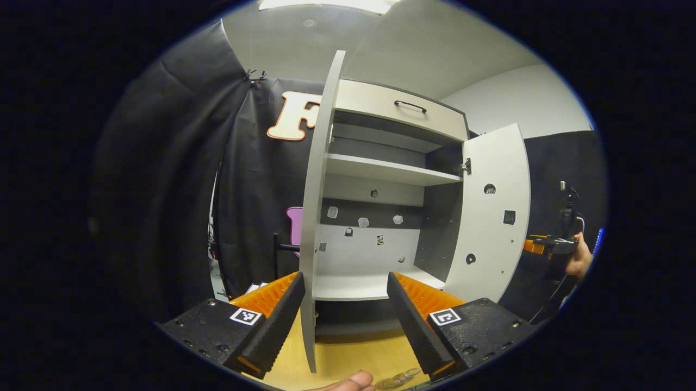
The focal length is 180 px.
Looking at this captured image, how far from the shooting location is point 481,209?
395 millimetres

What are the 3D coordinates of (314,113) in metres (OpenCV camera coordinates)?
(-0.155, -0.451, 0.718)

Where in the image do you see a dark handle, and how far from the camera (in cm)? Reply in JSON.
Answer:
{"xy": [412, 103], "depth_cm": 46.0}

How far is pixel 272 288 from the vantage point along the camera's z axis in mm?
107

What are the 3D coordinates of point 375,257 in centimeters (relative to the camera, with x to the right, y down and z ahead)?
(12.0, 28.9, 69.6)

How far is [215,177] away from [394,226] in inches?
31.74

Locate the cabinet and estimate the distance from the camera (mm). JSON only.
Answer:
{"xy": [380, 168], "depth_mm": 509}

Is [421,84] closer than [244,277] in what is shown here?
No

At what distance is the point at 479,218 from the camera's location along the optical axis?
15.70 inches

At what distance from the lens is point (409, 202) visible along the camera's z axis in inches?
28.83

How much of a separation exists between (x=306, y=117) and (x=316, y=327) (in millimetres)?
980

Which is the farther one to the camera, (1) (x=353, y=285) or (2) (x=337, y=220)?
(2) (x=337, y=220)

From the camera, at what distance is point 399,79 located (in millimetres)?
1587

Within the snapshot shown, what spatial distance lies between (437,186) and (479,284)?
1.524 feet

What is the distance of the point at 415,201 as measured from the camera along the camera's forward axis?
2.422 ft

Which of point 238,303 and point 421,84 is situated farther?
point 421,84

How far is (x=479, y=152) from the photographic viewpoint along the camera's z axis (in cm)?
41.1

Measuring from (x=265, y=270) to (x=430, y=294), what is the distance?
790 millimetres

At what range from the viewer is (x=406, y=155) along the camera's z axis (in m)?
0.735
